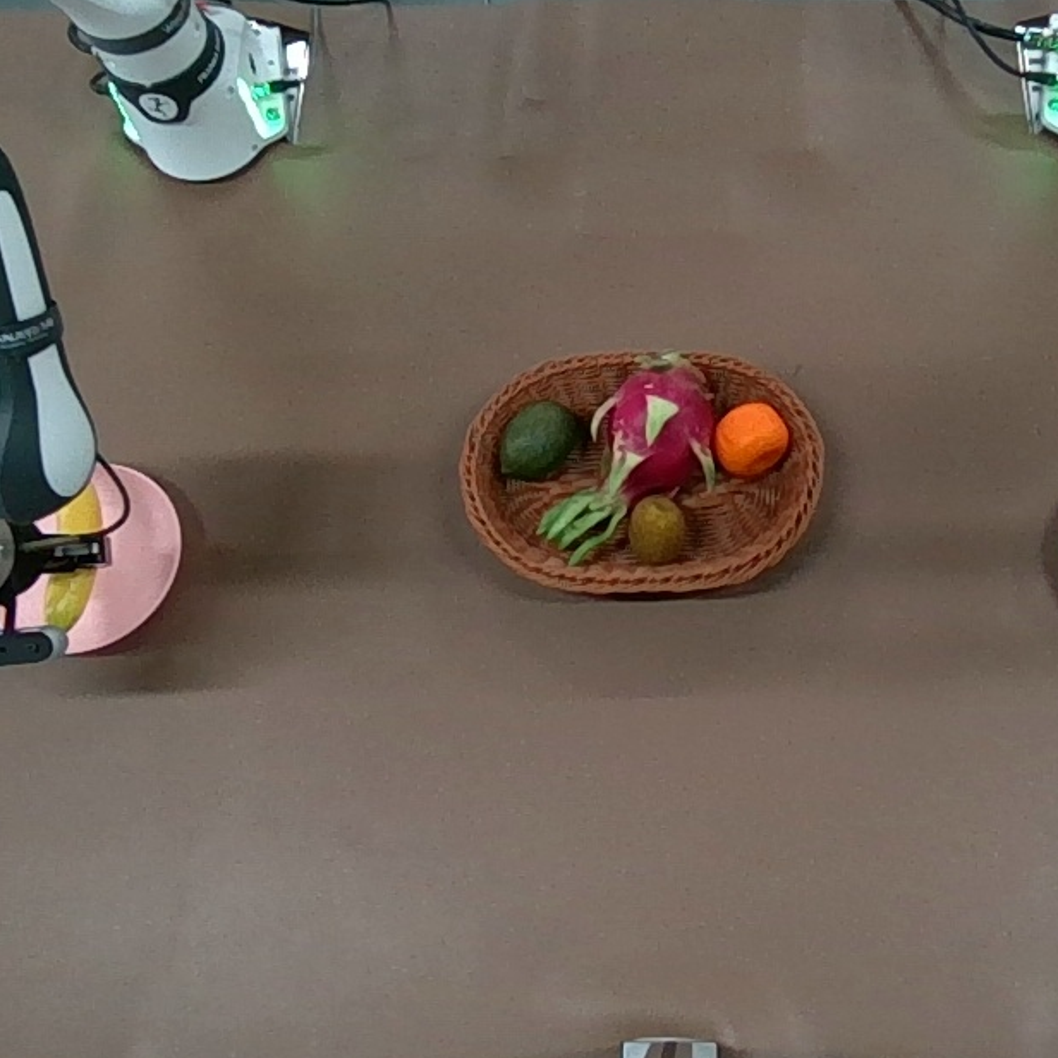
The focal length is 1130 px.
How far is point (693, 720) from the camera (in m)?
1.07
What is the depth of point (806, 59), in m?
1.33
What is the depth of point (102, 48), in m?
1.12
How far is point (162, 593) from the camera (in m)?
1.11
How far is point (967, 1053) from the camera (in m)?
0.96
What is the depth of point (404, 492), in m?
1.16
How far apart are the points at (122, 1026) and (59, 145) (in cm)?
96.1
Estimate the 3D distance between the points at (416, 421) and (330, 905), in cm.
48.0
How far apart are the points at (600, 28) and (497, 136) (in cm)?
19.2
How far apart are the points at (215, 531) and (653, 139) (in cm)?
64.3
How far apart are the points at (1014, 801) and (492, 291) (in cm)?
74.4
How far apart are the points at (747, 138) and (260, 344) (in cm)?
58.9
